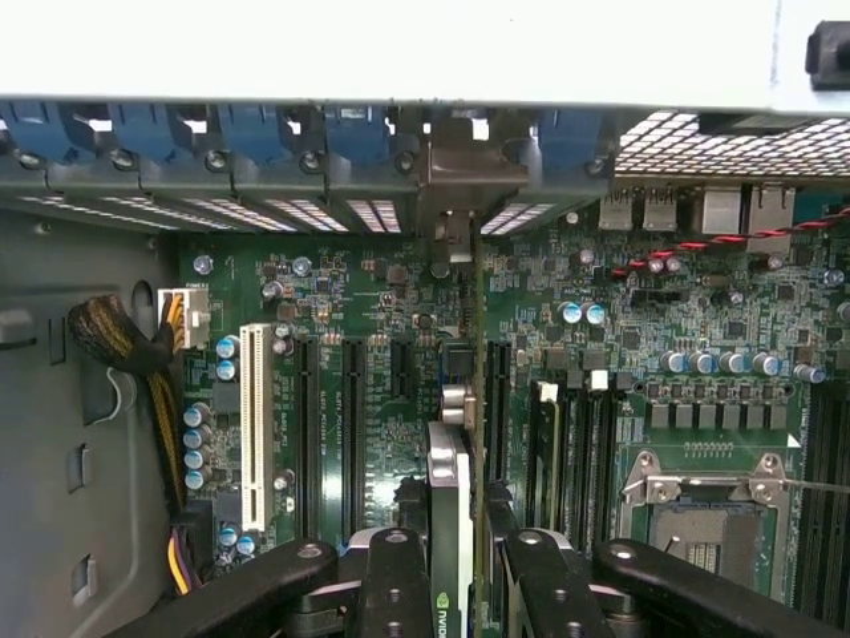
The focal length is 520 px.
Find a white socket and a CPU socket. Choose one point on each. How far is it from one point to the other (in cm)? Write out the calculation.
White socket: pixel (249, 427), depth ≈ 21.5 cm
CPU socket: pixel (697, 512), depth ≈ 23.1 cm
Offset across the image ≈ 19.8 cm
Depth offset = 23.1 - 21.5 = 1.6 cm
Straight-line distance = sqrt(offset across the image^2 + depth offset^2) = sqrt(19.8^2 + 1.6^2) = 19.9 cm
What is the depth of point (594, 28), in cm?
7.1
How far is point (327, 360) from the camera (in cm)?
22.6
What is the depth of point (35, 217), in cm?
14.7
